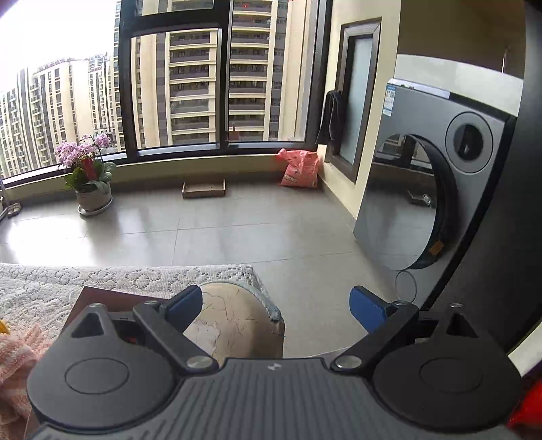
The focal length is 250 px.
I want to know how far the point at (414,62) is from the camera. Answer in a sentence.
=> The distance between the lens and the point at (414,62) is 30.2 inches.
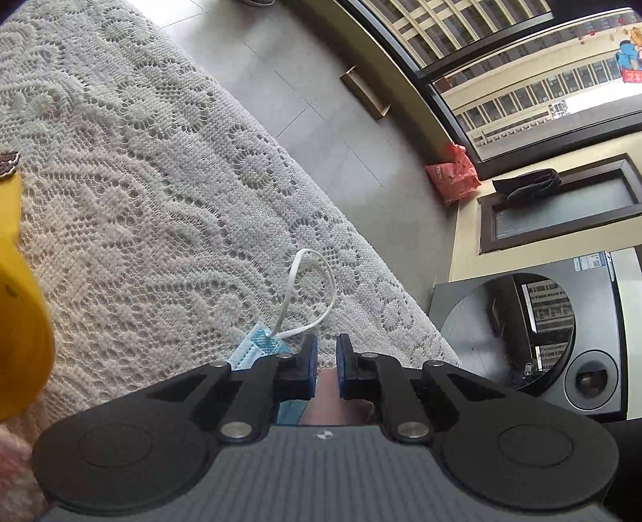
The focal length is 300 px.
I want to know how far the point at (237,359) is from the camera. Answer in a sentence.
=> The distance between the lens and the point at (237,359) is 5.4 inches.
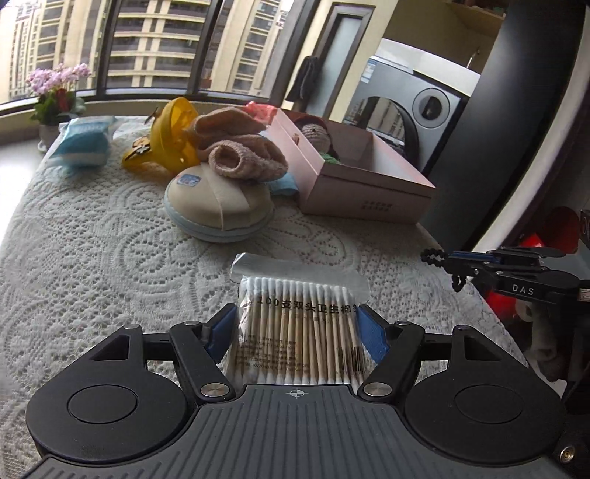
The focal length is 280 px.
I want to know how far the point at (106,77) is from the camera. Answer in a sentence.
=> The distance between the lens and the point at (106,77) is 48.3 inches.
